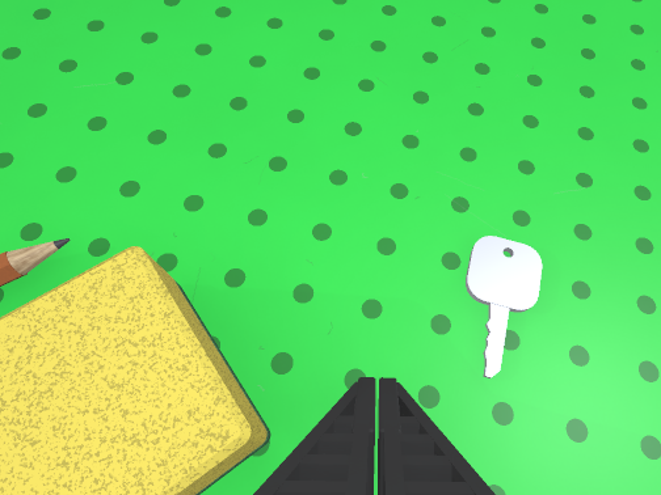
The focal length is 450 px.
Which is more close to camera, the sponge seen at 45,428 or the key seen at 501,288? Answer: The sponge.
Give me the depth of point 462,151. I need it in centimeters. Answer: Approx. 18.4 cm.
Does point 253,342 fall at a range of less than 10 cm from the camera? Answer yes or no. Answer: No.
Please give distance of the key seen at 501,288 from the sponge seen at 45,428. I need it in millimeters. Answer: Approx. 136 mm.
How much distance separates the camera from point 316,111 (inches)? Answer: Approx. 7.6 in.
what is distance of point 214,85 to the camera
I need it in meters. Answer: Approx. 0.201 m.
